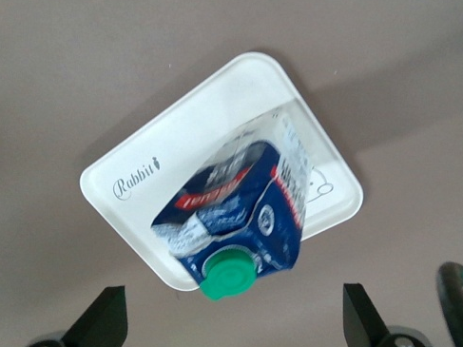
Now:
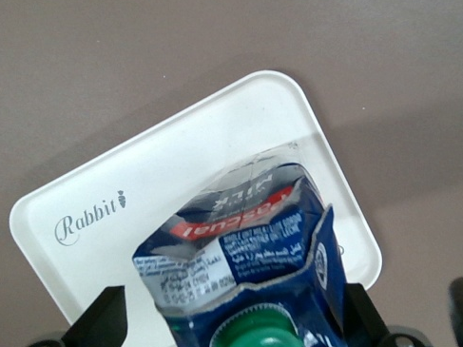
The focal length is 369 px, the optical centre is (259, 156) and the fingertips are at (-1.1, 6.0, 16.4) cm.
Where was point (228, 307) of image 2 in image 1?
[207, 250]
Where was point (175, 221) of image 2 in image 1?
[181, 193]
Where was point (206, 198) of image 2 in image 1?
[205, 170]
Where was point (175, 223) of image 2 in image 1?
[180, 196]
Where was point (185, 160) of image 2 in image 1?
[198, 129]
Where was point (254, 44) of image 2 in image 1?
[237, 30]
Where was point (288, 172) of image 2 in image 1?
[254, 152]
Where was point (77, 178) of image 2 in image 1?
[121, 151]
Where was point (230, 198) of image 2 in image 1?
[218, 171]
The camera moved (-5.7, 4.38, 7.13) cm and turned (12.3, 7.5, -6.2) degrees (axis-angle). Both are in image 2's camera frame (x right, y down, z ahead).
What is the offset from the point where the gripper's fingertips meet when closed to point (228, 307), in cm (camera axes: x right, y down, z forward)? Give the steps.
Same point in image 1: (207, 250)
Lens distortion: small
Without the rotation = (207, 250) rotated by (-12.3, -7.5, 6.2) degrees = (134, 335)
Disparity in x = 134 - 228 = -94 px
Pixels from centre = 134 - 259 = -125 px
Depth = (focal length × move right - pixels from centre × move ahead) / disparity = (369 × (-5.7) - (-125) × 7.13) / (-94) = (-2103.3 - (-891.25)) / (-94) = -1212.05 / (-94) = 12.9 cm
Right of the camera = (x - centre x) × depth / focal length = (228 - 259) × 12.9 / 369 = -1.1 cm
Down from the camera = (y - centre y) × depth / focal length = (307 - 156) × 12.9 / 369 = 5.3 cm
From the fingertips = (right, down, depth) - fingertips = (-1.1, 5.3, 12.9) - (-1.1, 6.0, 16.4) = (0.0, -0.7, -3.5) cm
Would the fingertips close on that exact spot? maybe
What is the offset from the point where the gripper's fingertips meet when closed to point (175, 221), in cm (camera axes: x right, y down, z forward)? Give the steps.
Same point in image 1: (181, 193)
Lens distortion: small
Without the rotation = (181, 193) rotated by (-12.3, -7.5, 6.2) degrees = (115, 267)
Disparity in x = 115 - 175 = -60 px
Pixels from centre = 115 - 259 = -144 px
Depth = (focal length × move right - pixels from centre × move ahead) / disparity = (369 × (-5.7) - (-144) × 7.13) / (-60) = (-2103.3 - (-1026.72)) / (-60) = -1076.58 / (-60) = 17.9 cm
Right of the camera = (x - centre x) × depth / focal length = (175 - 259) × 17.9 / 369 = -4.1 cm
Down from the camera = (y - centre y) × depth / focal length = (221 - 156) × 17.9 / 369 = 3.2 cm
From the fingertips = (right, down, depth) - fingertips = (-4.1, 3.2, 17.9) - (-1.1, 6.0, 16.4) = (-3.0, -2.8, 1.5) cm
Would the fingertips close on that exact spot? no
